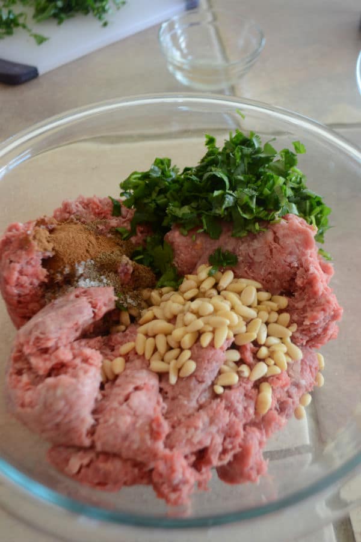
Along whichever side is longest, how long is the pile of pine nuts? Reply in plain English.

It comes to about 10.6 cm.

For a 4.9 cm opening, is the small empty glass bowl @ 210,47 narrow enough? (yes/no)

no

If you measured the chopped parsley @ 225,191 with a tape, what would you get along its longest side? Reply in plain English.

I'd put the chopped parsley @ 225,191 at 11.3 cm.

